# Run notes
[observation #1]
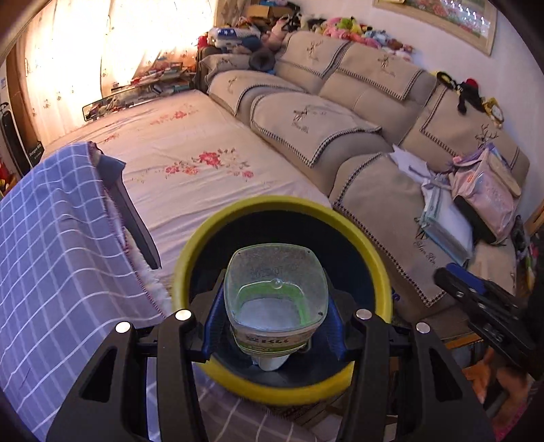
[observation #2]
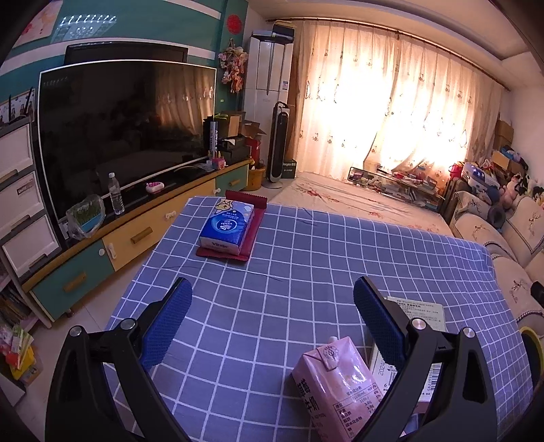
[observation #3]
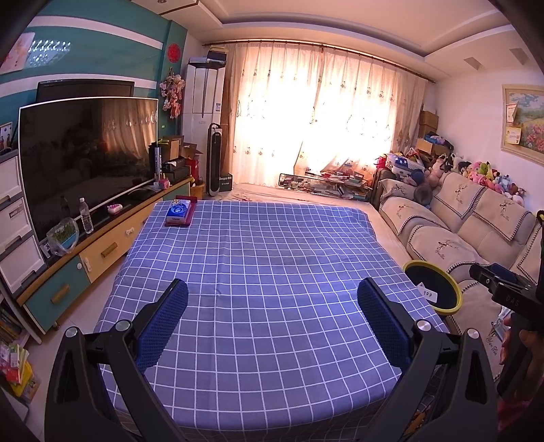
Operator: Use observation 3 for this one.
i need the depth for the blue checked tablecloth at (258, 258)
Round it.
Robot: 42 cm
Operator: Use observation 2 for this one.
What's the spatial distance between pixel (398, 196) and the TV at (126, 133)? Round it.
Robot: 257 cm
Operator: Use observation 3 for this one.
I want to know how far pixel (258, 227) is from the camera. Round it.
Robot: 54 cm
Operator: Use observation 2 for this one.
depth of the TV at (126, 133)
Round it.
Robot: 100 cm
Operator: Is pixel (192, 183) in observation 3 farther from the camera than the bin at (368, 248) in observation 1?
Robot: yes
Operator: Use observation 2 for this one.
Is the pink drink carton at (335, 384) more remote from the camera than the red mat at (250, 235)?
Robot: no
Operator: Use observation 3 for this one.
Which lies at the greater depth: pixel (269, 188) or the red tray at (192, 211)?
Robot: pixel (269, 188)
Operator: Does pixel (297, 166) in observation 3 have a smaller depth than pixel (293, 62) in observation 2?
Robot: no
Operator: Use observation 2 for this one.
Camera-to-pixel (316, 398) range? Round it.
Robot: 10 cm
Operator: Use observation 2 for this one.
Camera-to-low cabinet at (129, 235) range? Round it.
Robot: 95 cm
